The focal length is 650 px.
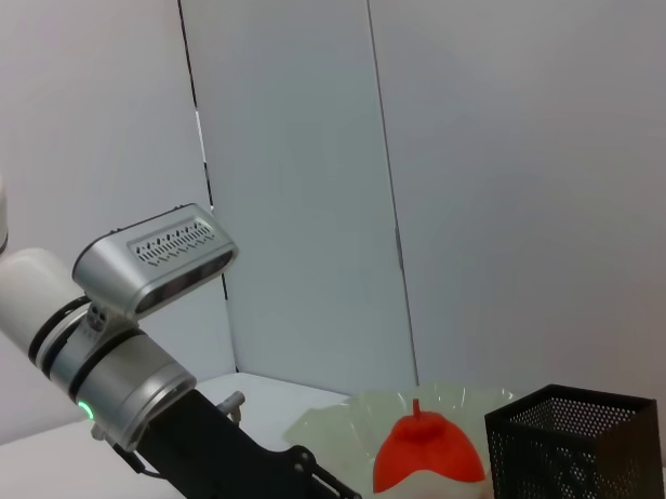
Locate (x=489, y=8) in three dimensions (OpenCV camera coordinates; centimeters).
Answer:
(13.8, -21.3, 58.0)

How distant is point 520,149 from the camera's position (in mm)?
581

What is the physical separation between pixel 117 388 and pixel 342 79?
45.9cm

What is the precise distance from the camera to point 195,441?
412mm

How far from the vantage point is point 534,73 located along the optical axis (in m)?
0.558

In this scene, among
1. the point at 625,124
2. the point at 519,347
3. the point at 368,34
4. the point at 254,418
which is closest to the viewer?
the point at 625,124

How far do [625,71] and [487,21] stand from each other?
13.7 cm

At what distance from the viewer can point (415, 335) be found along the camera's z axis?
725 millimetres

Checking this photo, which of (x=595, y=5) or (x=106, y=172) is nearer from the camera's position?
(x=595, y=5)

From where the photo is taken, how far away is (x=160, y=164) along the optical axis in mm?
968

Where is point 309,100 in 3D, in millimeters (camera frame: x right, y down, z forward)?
(-28, -180, 795)

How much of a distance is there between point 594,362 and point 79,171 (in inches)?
27.22

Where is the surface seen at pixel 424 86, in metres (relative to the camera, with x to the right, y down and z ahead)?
(0.091, -0.162, 0.653)

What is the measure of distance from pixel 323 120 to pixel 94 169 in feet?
1.135

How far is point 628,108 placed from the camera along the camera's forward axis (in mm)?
504

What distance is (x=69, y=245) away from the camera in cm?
89.4

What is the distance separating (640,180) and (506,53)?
162mm

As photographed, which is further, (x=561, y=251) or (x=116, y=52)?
(x=116, y=52)

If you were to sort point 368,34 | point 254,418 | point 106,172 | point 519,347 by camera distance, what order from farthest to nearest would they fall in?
point 106,172 → point 254,418 → point 368,34 → point 519,347

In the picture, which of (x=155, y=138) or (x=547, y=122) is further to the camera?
(x=155, y=138)

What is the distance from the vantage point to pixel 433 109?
2.130 feet

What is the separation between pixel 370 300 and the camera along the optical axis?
2.533ft

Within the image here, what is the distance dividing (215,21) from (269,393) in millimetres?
522
